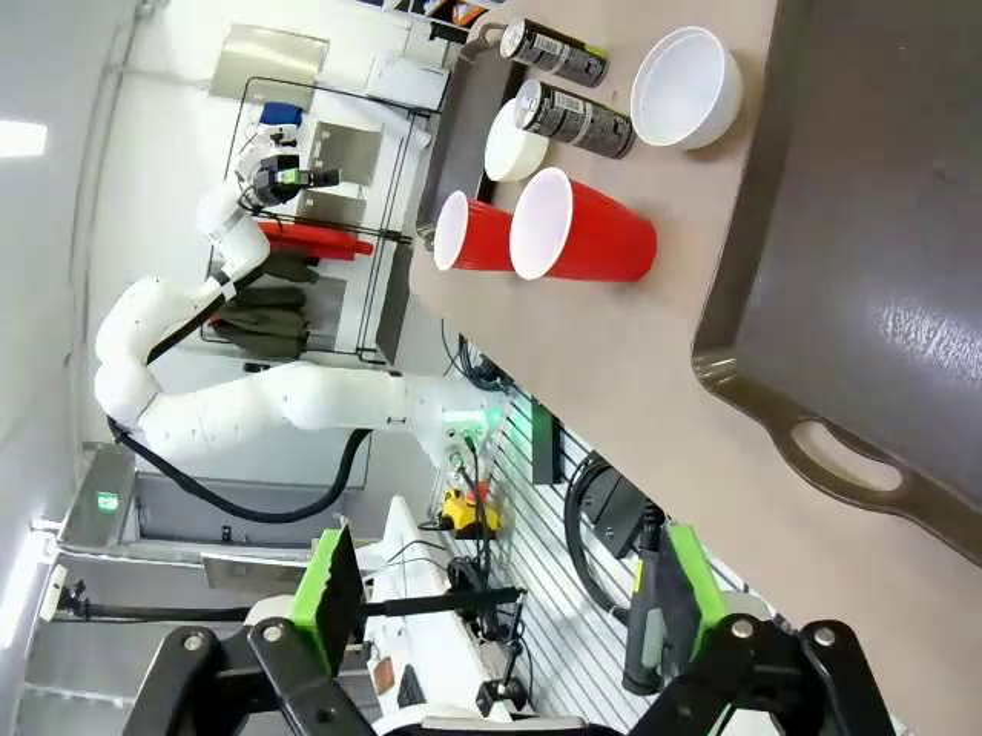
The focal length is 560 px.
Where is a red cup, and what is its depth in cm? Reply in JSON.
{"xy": [577, 233], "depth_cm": 42.6}
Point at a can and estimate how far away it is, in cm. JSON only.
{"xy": [533, 45], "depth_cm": 52.4}
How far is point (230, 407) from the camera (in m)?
0.892
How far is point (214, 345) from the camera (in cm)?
363.2
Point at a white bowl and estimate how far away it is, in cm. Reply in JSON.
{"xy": [686, 92], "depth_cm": 43.7}
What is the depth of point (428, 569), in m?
1.059
